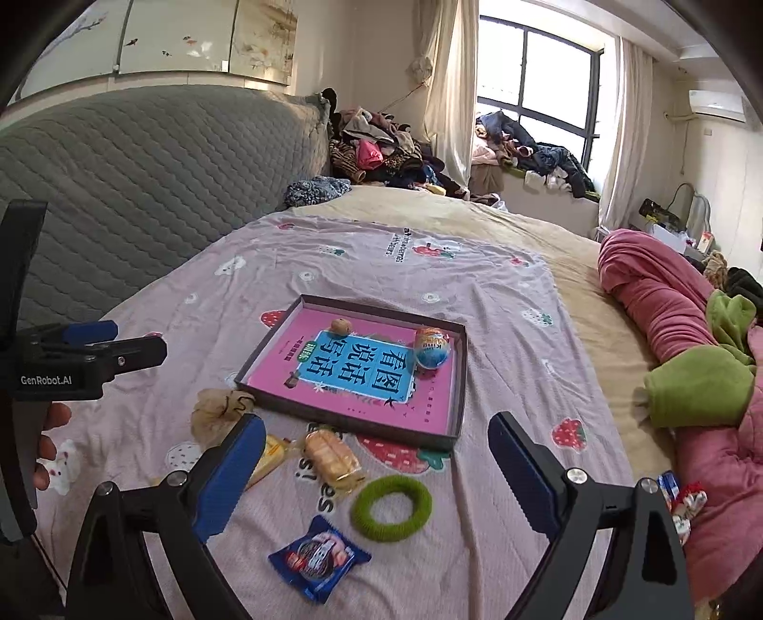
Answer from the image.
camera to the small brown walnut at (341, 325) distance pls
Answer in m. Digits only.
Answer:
0.476
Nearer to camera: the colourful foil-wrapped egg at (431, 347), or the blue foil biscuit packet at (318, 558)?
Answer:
blue foil biscuit packet
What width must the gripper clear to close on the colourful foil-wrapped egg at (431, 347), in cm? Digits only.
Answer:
5.2
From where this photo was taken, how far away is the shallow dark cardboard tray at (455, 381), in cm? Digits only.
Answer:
41.9
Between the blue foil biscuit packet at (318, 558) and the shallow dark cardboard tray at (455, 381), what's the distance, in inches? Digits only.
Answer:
12.0
